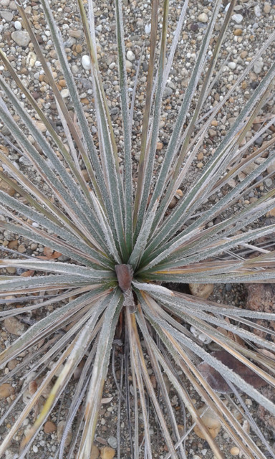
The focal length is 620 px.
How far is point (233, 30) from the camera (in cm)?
74.7
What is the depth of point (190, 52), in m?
0.740
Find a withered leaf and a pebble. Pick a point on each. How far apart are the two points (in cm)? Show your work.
Withered leaf: pixel (233, 366), depth ~ 64.1 cm
Pebble: pixel (208, 423), depth ~ 62.9 cm
Difference across the image ~ 6.1 cm
Depth difference = 64.1 - 62.9 = 1.2 cm
Distance = sqrt(difference across the image**2 + depth difference**2) = sqrt(6.1**2 + 1.2**2) = 6.2 cm
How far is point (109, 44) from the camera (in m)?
0.740
